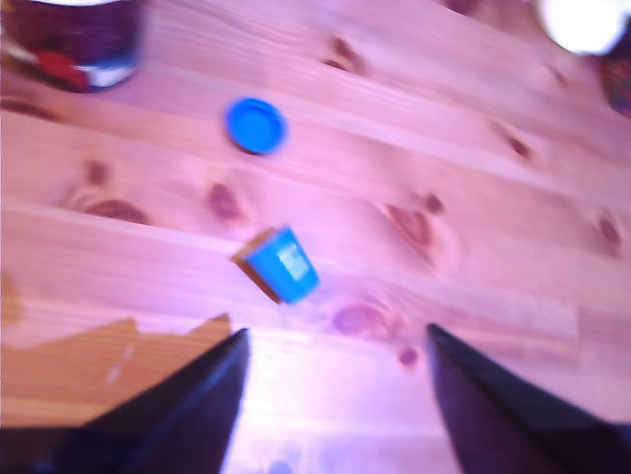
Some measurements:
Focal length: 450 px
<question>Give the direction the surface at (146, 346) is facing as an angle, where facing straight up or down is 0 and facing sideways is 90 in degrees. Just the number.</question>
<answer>0</answer>
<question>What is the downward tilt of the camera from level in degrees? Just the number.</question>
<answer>64</answer>
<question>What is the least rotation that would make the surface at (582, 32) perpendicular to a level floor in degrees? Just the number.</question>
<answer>24</answer>
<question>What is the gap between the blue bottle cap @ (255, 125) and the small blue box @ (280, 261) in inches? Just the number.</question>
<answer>2.3</answer>
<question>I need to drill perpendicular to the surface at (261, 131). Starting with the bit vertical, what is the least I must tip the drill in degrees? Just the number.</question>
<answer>2</answer>
